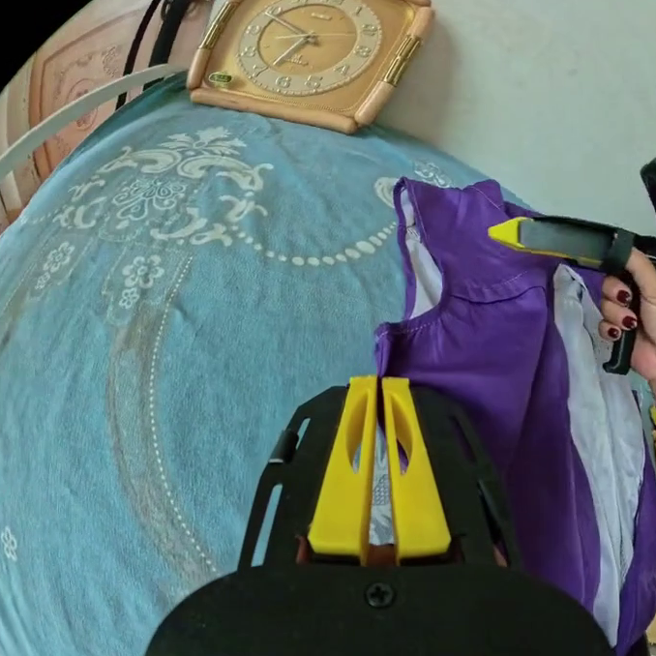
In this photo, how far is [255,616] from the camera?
0.033 metres

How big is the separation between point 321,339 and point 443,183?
507mm

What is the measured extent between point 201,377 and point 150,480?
8.6cm

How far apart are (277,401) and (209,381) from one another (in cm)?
5.6

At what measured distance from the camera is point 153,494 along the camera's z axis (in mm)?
146

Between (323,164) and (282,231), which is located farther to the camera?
(323,164)

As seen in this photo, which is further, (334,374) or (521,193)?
(521,193)

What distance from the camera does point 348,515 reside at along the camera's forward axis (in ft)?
0.194

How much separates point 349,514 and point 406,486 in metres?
0.019

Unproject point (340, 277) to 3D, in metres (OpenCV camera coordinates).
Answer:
(0.012, -0.055, 0.292)

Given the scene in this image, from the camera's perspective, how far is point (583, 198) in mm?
589

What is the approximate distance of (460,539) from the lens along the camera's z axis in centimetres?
4.7

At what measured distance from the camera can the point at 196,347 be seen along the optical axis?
0.214 metres

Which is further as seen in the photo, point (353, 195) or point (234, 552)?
point (353, 195)

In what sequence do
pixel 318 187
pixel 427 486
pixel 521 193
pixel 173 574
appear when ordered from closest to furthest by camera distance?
pixel 427 486
pixel 173 574
pixel 318 187
pixel 521 193

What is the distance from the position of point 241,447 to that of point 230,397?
0.129 feet

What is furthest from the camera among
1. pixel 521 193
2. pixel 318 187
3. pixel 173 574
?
pixel 521 193

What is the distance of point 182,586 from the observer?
114mm

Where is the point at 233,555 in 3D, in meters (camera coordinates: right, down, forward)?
(-0.073, 0.145, 0.135)

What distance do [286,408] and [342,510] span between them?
0.487 ft

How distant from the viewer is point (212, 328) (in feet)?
0.743

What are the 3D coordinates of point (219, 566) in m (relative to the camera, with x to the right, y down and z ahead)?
(-0.084, 0.151, 0.129)

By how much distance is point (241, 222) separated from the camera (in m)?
0.304
